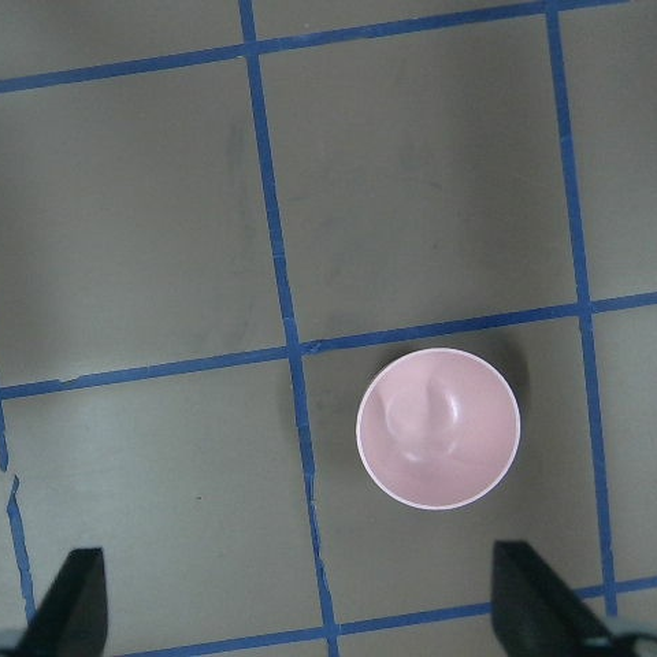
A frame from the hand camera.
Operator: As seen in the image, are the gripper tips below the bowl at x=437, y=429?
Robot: Yes.
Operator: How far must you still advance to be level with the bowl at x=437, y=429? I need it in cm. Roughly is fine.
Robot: 35 centimetres.
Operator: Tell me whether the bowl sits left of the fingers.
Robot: No
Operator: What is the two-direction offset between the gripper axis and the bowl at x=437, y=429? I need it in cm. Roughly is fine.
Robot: Right by 14 centimetres; down by 6 centimetres.
